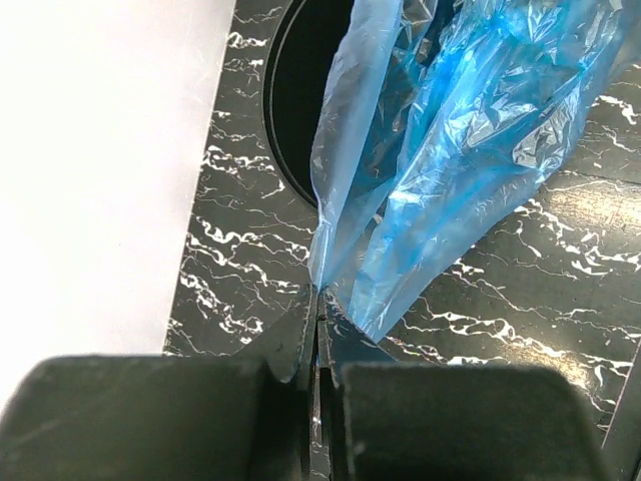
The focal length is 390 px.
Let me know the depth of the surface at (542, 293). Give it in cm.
approx. 46.9 centimeters
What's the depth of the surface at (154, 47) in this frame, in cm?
approx. 59.9 centimeters
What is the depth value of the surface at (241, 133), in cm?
approx. 69.2 centimeters
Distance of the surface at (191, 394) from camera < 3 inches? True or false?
true
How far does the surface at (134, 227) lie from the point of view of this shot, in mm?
approx. 655 millimeters
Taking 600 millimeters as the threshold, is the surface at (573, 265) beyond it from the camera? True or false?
false
